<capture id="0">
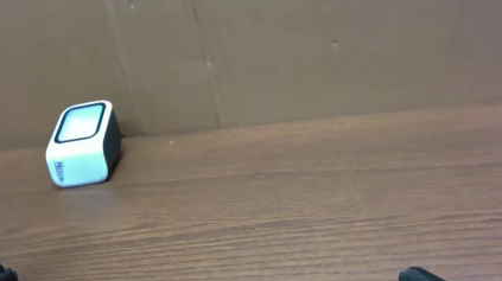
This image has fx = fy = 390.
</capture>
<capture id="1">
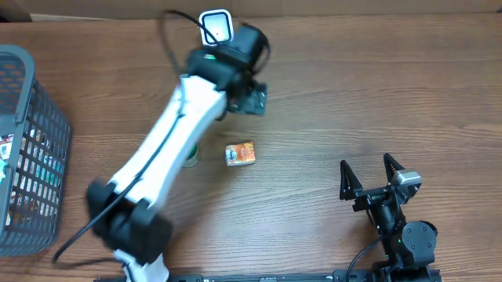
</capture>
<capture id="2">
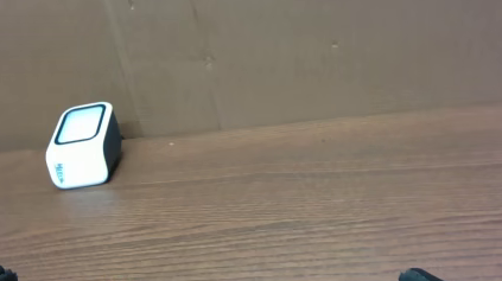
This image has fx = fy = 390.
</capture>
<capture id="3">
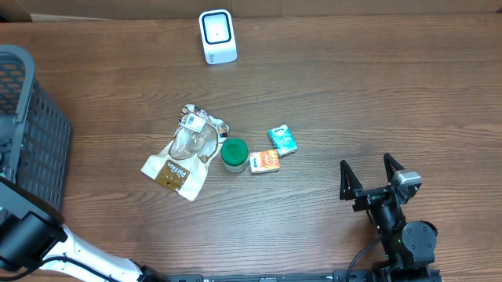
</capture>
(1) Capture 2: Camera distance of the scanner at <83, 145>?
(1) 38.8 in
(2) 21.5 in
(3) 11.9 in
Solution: 2
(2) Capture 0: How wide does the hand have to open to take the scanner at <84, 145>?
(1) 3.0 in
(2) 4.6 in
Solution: 2
